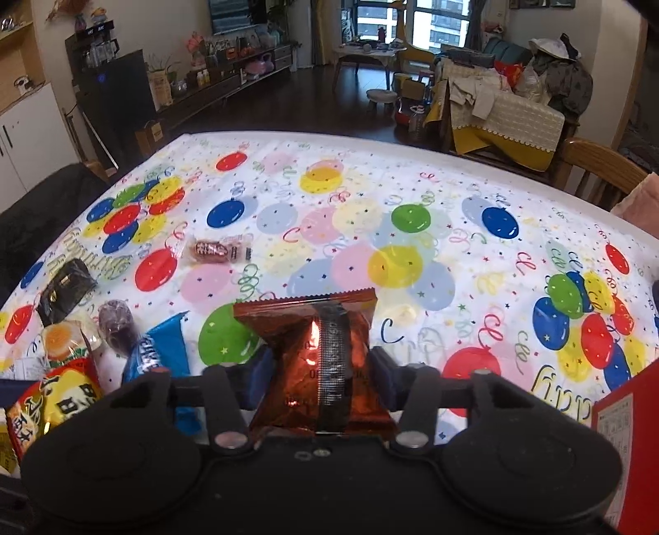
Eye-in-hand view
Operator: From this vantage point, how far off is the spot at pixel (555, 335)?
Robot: 187 mm.
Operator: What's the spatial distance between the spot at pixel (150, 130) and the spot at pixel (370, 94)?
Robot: 1806 mm.
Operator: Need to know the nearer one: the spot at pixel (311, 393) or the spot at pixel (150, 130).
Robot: The spot at pixel (311, 393).
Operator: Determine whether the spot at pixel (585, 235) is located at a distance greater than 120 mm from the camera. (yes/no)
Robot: Yes.
